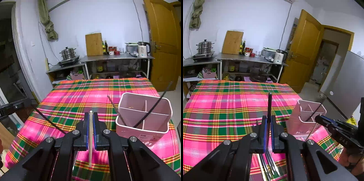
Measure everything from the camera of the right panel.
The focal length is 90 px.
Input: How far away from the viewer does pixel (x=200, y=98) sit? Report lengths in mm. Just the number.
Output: 342
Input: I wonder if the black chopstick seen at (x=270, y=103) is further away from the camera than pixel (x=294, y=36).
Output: No.
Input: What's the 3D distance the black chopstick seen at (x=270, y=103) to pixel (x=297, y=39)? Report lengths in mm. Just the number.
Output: 1638
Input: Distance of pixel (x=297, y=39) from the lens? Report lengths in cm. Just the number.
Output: 135.4
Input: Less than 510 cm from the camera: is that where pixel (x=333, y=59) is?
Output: Yes.
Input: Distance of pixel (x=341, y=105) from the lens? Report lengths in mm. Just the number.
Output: 857
